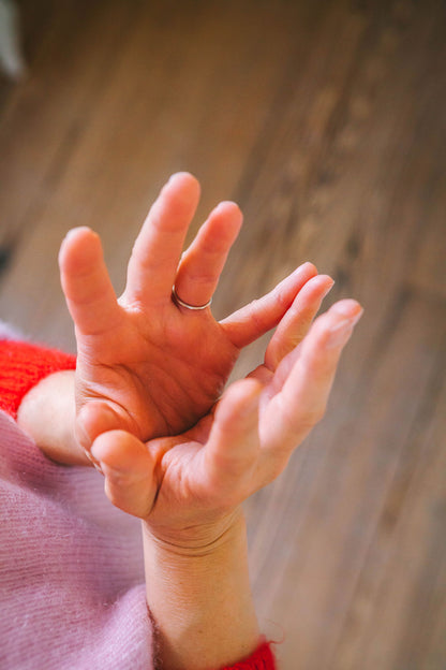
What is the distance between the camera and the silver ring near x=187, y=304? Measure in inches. Close to 17.9 in.
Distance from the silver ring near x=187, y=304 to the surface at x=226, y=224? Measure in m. That's roughly 0.048 m.
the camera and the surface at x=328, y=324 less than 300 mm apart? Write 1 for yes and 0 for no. 0
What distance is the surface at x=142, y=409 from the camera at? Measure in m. Roughly 0.446 m.
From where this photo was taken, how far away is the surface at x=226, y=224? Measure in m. 0.433 m, roughly.
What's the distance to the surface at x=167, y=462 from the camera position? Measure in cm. 41.6 cm, roughly.
